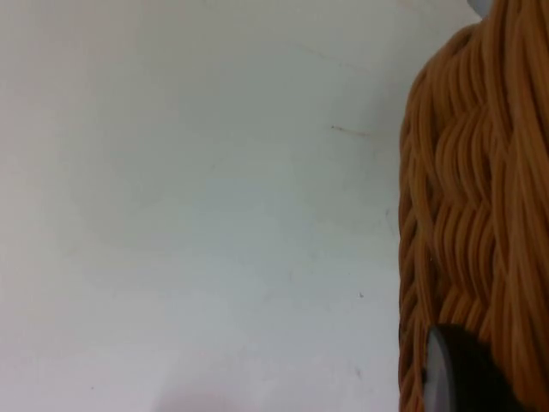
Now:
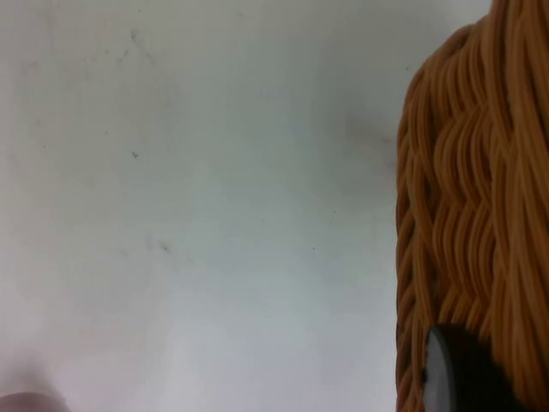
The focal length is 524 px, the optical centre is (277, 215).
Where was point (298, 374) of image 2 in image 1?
out of view
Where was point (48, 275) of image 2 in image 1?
[278, 373]
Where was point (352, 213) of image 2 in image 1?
hidden
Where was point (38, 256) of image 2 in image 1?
[277, 356]
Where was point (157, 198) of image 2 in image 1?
[362, 339]
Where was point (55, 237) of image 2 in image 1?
[291, 346]
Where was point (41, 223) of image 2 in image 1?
[287, 333]
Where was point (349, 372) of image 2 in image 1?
out of view
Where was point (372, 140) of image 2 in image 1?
hidden
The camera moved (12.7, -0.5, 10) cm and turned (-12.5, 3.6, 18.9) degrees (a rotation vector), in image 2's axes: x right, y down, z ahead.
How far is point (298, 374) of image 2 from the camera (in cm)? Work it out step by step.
Match in image 1: out of view, so can't triangulate
Estimated depth ≈ 37.2 cm
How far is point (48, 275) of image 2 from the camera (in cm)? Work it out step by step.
Match in image 1: (278, 373)
Lens distortion: small
Without the rotation = (278, 373) rotated by (12.5, -3.6, -18.9) degrees = (277, 253)
Parallax in x = 277 - 48 = 229 px
Pixels from centre = 277 - 277 = 0 px
Depth = (focal length × move right - pixels from centre × move ahead) / parallax = (524 × 12.7 - 0 × 10) / 229 = (6654.8 - 0) / 229 = 6654.8 / 229 = 29.1 cm
